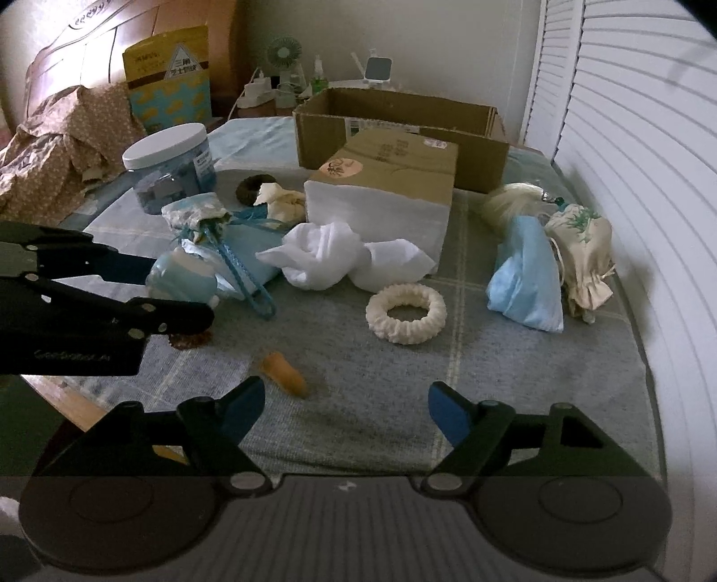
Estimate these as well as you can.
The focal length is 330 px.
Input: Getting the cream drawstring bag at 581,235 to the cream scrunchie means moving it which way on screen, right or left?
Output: left
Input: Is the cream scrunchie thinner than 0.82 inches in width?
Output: no
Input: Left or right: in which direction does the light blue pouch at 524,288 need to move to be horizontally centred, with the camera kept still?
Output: left
